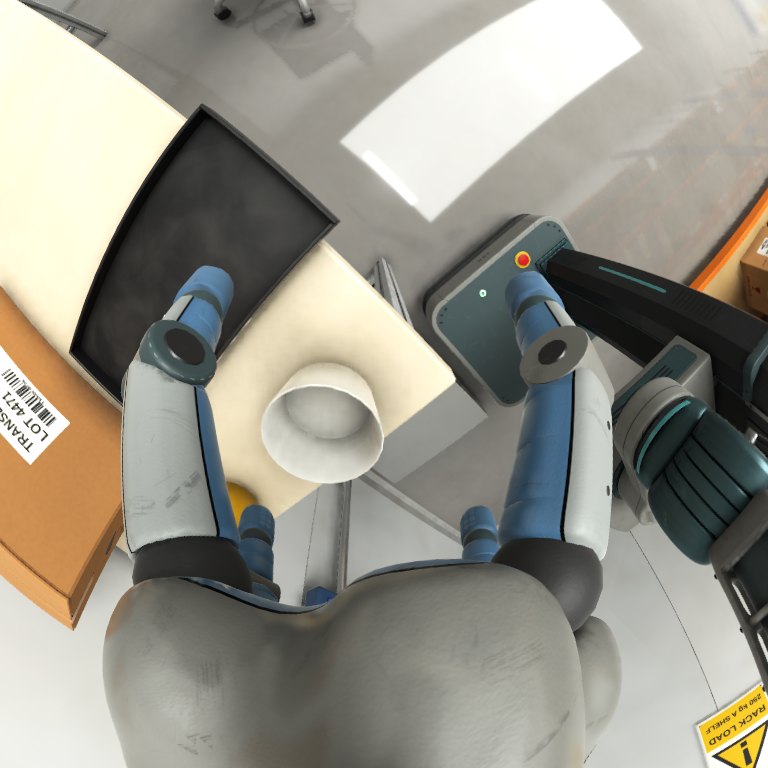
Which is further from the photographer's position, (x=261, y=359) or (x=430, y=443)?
(x=430, y=443)

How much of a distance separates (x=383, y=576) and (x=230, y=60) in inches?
55.20

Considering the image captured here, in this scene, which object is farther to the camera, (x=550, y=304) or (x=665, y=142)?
(x=665, y=142)

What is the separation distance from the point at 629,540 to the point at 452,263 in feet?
4.817

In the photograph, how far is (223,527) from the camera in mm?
49

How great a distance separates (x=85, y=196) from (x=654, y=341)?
2.851ft

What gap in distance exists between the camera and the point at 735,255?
84.3cm

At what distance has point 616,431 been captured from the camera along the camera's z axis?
0.985ft

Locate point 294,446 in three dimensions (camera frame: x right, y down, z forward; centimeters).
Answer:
(-8.6, 6.0, 30.7)

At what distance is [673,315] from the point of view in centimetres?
38.7

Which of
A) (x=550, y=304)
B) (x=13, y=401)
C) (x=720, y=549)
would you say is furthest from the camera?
(x=13, y=401)

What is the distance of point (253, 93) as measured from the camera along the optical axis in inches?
29.15

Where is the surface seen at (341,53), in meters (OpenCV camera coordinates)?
(-0.139, -1.083, 0.691)

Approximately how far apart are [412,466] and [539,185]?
3.998 feet

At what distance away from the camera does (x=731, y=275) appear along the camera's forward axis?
0.892m

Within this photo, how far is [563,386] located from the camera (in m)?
0.066

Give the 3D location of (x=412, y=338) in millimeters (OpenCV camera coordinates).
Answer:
(25, -41, 292)

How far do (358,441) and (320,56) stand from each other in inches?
47.49

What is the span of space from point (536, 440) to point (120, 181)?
1.223 feet

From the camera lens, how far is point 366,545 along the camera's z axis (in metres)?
1.163

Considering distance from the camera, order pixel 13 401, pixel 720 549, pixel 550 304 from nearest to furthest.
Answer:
pixel 550 304, pixel 720 549, pixel 13 401

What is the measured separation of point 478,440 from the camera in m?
1.431

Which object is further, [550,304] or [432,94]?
[432,94]
